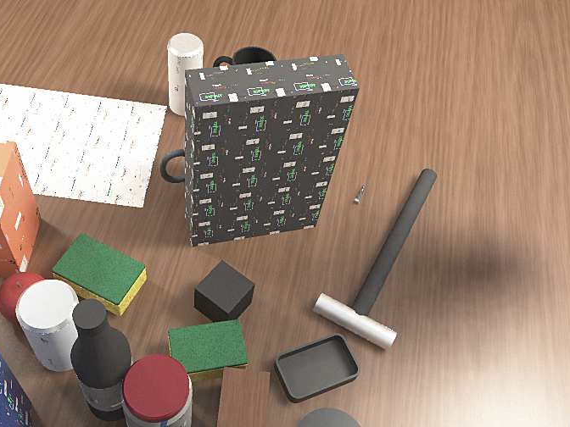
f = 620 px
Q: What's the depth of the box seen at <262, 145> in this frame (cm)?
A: 72.8 centimetres
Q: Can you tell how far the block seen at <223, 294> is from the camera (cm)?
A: 77.6 centimetres
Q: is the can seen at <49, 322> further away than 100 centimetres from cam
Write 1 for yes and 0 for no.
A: 0
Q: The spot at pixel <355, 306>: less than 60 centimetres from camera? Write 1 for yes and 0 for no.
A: 0
